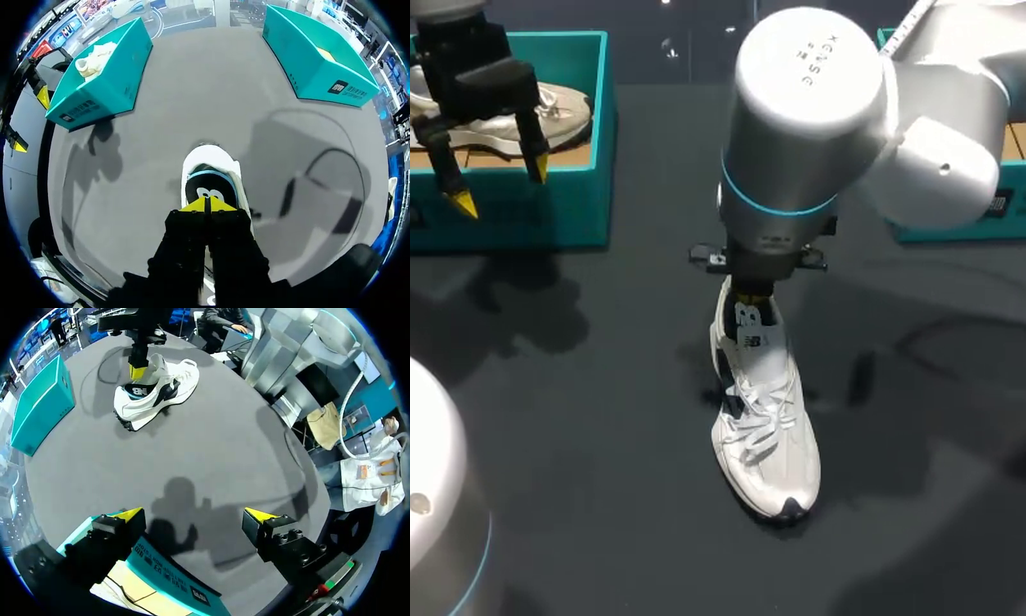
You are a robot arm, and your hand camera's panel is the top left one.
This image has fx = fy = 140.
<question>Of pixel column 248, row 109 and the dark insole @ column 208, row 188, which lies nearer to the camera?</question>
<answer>the dark insole @ column 208, row 188</answer>
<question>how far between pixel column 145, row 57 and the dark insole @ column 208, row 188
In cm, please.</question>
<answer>43.3 cm</answer>
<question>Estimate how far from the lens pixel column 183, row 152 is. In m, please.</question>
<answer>0.258 m</answer>
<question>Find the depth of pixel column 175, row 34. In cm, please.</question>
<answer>37.5 cm</answer>
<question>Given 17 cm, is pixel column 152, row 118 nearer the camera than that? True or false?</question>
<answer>false</answer>
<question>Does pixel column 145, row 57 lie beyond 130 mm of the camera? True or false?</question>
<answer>true</answer>
